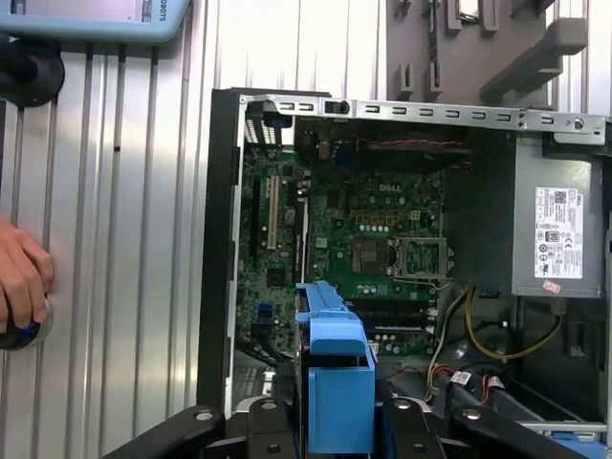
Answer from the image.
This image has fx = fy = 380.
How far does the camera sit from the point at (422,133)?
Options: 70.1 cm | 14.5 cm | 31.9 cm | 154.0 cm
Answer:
31.9 cm
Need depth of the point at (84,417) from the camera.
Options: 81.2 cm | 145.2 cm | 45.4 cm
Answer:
45.4 cm
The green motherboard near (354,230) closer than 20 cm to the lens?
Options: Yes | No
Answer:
No
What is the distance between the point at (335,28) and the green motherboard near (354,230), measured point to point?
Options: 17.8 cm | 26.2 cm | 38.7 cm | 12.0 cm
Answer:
26.2 cm
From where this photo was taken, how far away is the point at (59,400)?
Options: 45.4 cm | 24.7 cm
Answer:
45.4 cm
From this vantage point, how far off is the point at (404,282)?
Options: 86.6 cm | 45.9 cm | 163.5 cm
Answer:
45.9 cm
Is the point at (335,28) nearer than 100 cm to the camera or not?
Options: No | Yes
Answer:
Yes
